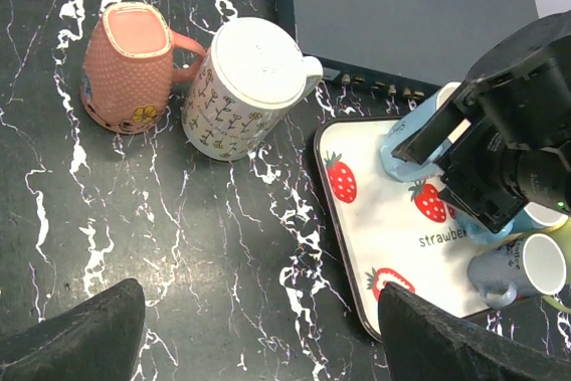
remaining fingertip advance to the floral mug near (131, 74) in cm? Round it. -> I'd say 24 cm.
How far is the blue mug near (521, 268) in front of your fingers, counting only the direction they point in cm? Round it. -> 19 cm along the approach axis.
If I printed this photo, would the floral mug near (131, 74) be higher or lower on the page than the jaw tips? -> In the photo, the floral mug near (131, 74) appears higher than the jaw tips.
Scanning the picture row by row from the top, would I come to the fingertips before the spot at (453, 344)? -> Yes.
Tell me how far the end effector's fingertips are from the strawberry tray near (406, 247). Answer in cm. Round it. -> 41 cm from the fingertips.
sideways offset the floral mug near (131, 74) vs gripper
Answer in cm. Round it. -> Maybe 11 cm to the left.
